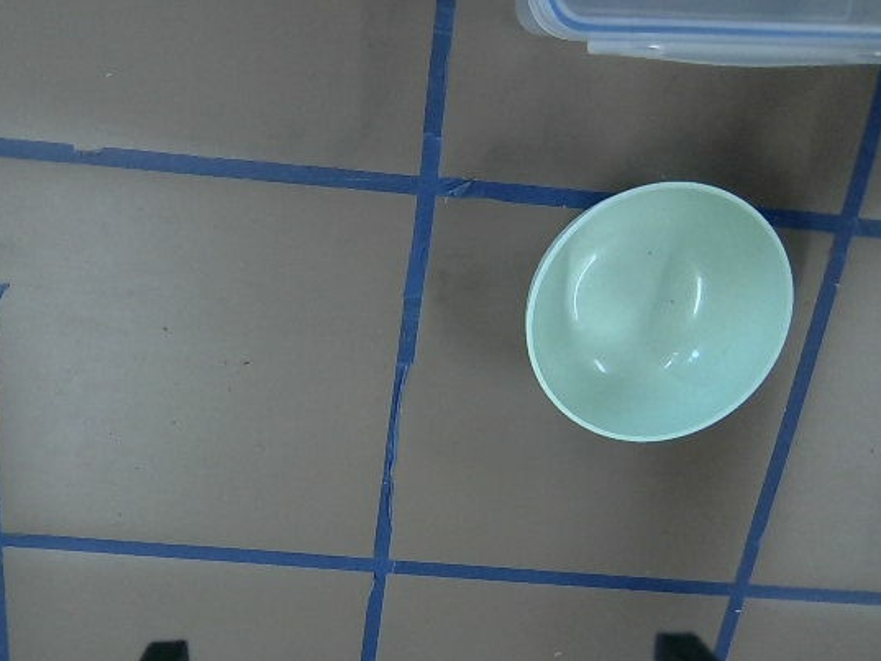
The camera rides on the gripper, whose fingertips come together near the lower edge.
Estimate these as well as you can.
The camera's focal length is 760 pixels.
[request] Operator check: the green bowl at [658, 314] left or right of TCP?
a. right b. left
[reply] a
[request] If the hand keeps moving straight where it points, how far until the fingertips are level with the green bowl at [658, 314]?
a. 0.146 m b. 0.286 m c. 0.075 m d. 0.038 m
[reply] b
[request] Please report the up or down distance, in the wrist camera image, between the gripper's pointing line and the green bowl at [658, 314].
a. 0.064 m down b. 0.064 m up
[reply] b
